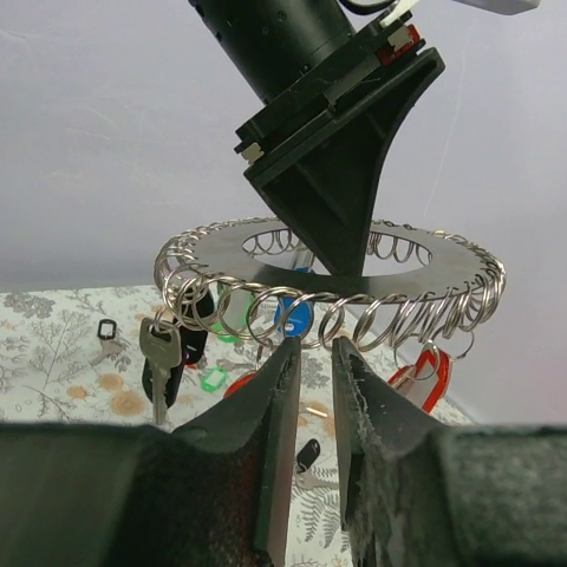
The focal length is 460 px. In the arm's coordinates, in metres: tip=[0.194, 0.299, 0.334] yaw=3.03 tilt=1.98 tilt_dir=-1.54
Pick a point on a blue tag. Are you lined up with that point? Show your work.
Blue tag: at (300, 318)
Where the gripper would land, going straight down: (317, 346)
Error right in the image ≈ -0.007 m
Error up in the image ≈ 0.008 m
Image right, in the arm's axes = (cos(yaw), sin(yaw)) = (cos(3.03), sin(3.03)) = (-0.994, 0.111)
Image up, in the arm's axes = (-sin(yaw), cos(yaw)) = (-0.111, -0.994)
Move = error right × image right + error up × image up = -0.007 × (-0.994, 0.111) + 0.008 × (-0.111, -0.994) = (0.006, -0.009) m
New position = tip + move = (0.194, 0.299) + (0.006, -0.009) = (0.200, 0.290) m
Length of the move = √(0.006² + (-0.009)²) = 0.011 m
Lined up (within 0.02 m)? 0.011 < 0.02, so yes
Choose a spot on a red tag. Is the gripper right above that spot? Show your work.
Red tag: at (427, 390)
Where the gripper would land, going straight down: (317, 346)
Error right in the image ≈ 0.049 m
Error up in the image ≈ 0.016 m (measured parallel to the ground, though from here the point appears below the landing spot)
Image right, in the arm's axes = (cos(yaw), sin(yaw)) = (cos(3.03), sin(3.03)) = (-0.994, 0.111)
Image up, in the arm's axes = (-sin(yaw), cos(yaw)) = (-0.111, -0.994)
Move = error right × image right + error up × image up = 0.049 × (-0.994, 0.111) + 0.016 × (-0.111, -0.994) = (-0.050, -0.010) m
New position = tip + move = (0.194, 0.299) + (-0.050, -0.010) = (0.144, 0.289) m
Length of the move = √((-0.050)² + (-0.010)²) = 0.051 m
Lined up (within 0.02 m)? 0.051 ≥ 0.02, so no
